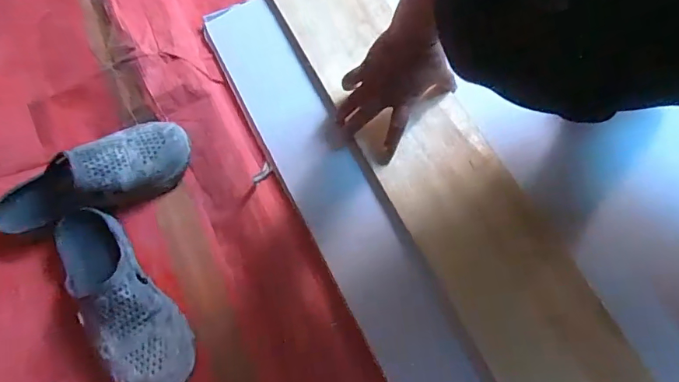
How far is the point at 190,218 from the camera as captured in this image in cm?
58.4

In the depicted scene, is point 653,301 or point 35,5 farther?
point 35,5

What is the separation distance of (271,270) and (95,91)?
0.379 metres

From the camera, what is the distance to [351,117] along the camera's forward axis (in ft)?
1.977

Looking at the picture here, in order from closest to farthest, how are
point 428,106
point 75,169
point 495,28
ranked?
point 495,28 → point 75,169 → point 428,106

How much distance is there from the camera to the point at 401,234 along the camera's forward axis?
589 millimetres

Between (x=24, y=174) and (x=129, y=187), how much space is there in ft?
0.645

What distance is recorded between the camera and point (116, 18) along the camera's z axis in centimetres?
66.5

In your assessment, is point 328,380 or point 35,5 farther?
point 35,5

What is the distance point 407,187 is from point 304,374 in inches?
10.92

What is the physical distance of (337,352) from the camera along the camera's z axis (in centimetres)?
59.2

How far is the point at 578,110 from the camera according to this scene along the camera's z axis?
1.149ft

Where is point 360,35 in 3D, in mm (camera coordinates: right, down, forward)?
(31, -232, 670)

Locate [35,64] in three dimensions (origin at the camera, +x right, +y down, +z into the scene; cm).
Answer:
(-46.7, -19.3, 68.5)

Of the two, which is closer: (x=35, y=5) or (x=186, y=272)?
(x=186, y=272)

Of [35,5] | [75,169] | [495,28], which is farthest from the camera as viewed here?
[35,5]

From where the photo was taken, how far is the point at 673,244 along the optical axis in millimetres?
567

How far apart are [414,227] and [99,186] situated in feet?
1.323

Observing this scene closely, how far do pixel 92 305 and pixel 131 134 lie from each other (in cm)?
22.6

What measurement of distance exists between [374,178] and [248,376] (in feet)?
0.974

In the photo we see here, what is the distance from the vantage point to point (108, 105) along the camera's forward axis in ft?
2.226

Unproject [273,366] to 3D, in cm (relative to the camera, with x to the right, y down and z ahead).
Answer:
(-8.4, 22.1, 56.2)

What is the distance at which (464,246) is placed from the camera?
23.22 inches
